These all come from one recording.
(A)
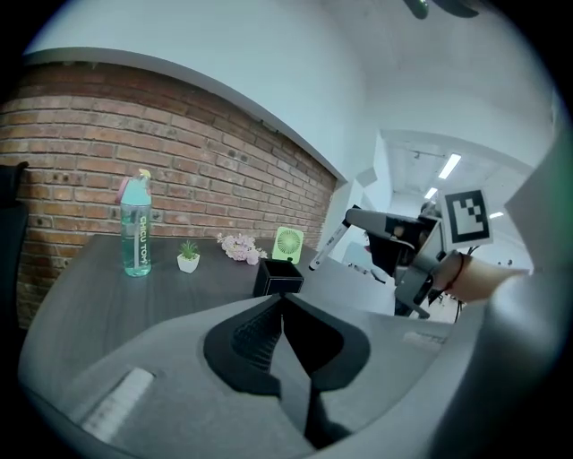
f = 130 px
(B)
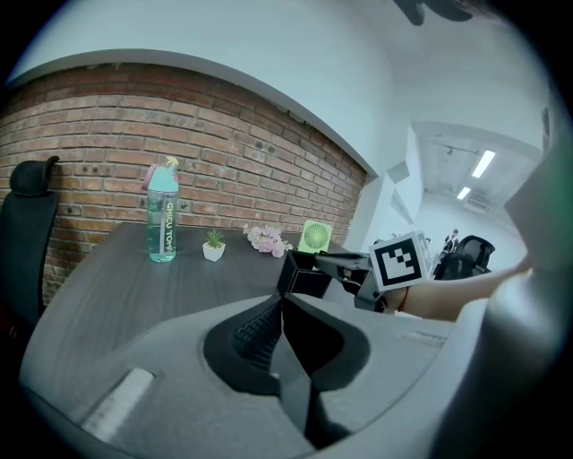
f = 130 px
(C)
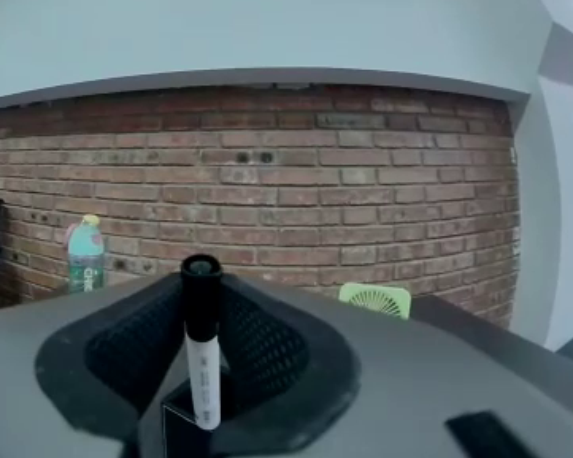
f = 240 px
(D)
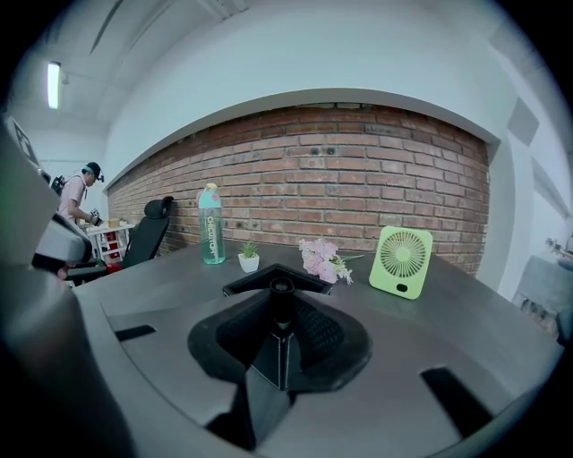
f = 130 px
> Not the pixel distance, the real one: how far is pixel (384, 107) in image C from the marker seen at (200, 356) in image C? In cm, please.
85.8
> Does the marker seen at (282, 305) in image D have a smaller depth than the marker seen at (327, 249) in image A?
yes
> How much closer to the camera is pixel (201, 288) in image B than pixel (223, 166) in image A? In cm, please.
32.7
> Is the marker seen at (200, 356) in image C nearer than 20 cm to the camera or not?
yes
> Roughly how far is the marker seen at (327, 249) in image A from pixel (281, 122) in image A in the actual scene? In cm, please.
68.6
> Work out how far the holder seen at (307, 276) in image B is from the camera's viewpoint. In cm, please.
25.9
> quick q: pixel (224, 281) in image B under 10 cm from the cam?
no
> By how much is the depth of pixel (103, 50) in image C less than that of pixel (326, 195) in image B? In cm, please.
54.2
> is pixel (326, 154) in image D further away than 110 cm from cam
no
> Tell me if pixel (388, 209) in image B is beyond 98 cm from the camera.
yes
